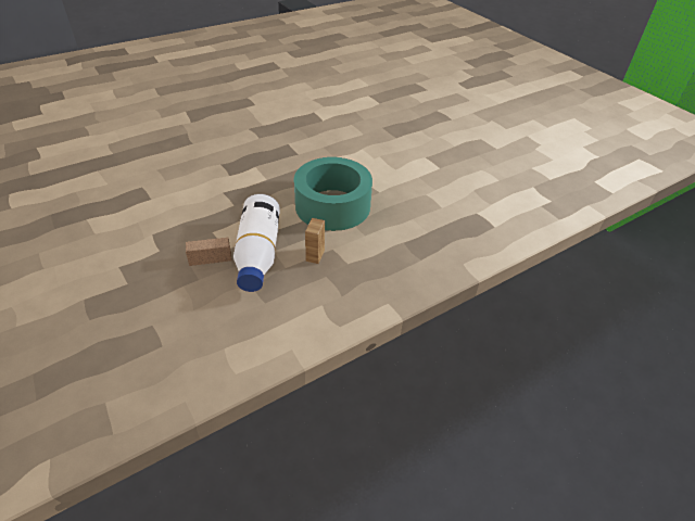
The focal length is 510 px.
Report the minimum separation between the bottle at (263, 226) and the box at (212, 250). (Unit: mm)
8 mm
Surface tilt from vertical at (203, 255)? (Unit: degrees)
1°
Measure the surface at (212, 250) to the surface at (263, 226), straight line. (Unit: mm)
70 mm
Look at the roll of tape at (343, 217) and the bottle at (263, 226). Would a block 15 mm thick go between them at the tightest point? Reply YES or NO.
YES
